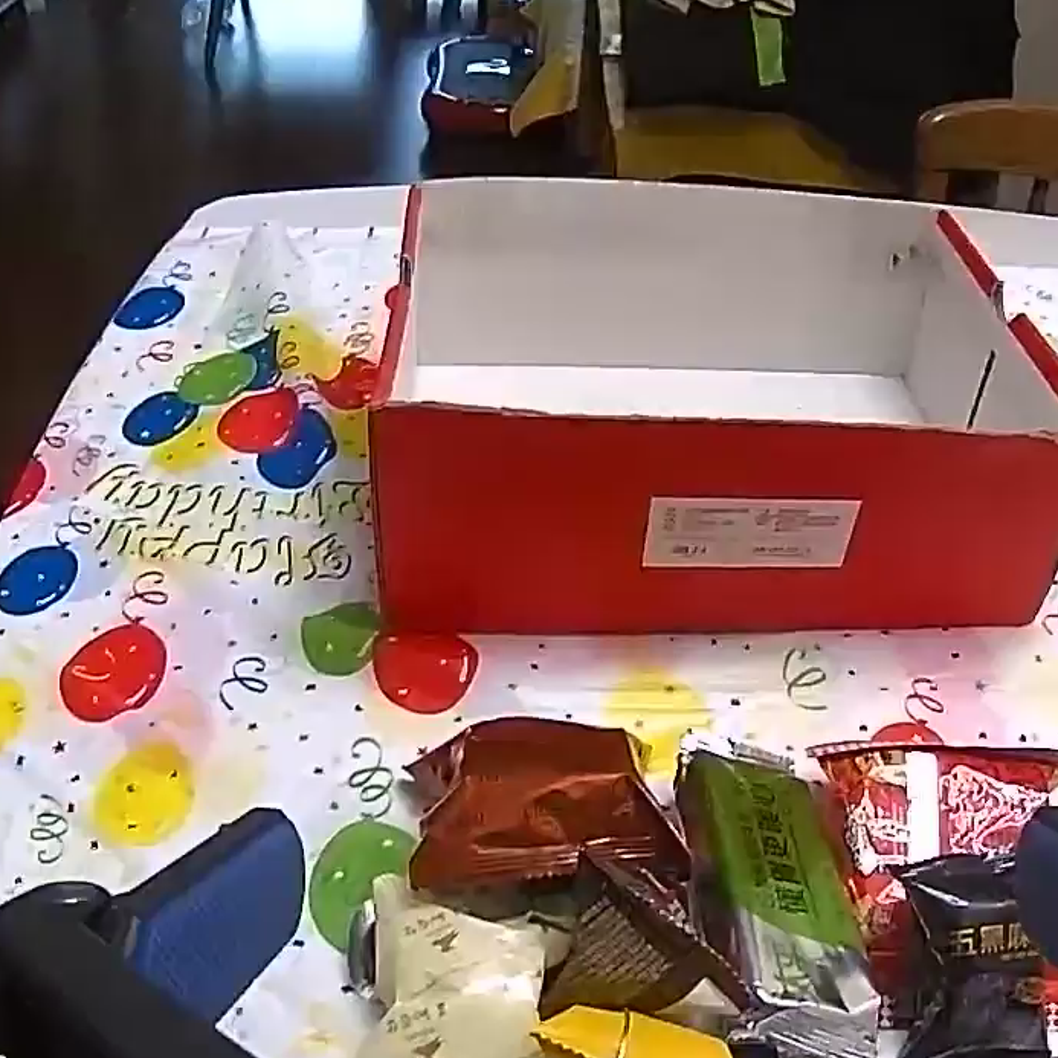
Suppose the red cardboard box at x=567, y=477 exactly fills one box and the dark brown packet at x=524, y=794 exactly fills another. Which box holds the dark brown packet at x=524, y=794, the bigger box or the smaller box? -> the smaller box
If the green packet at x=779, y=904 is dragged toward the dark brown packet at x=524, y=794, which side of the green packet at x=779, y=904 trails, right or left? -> right
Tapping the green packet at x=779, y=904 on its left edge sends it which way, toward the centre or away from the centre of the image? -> away from the centre
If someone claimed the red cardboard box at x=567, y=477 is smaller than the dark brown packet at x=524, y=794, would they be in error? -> yes
